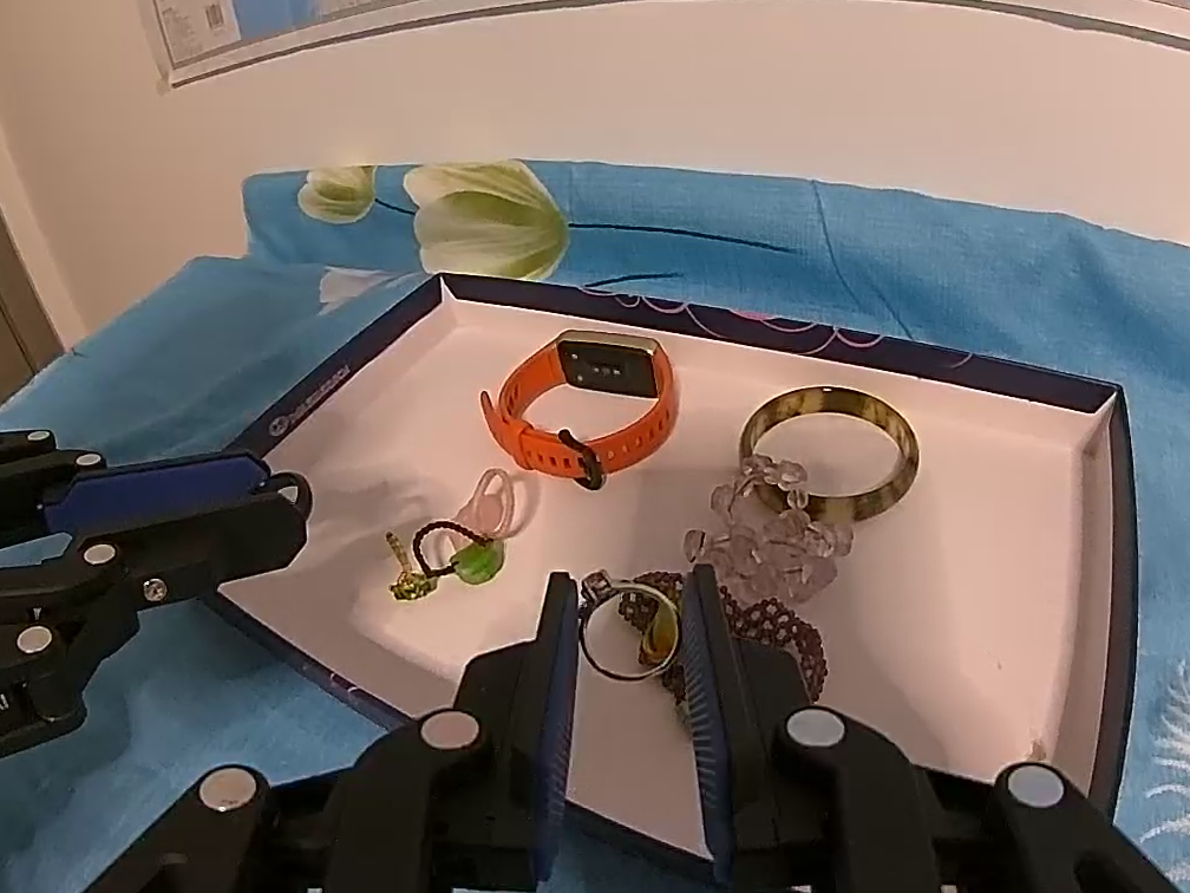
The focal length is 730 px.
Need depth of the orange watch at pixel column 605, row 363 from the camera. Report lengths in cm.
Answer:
Its depth is about 27.9 cm.
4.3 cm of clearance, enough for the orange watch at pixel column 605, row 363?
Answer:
no
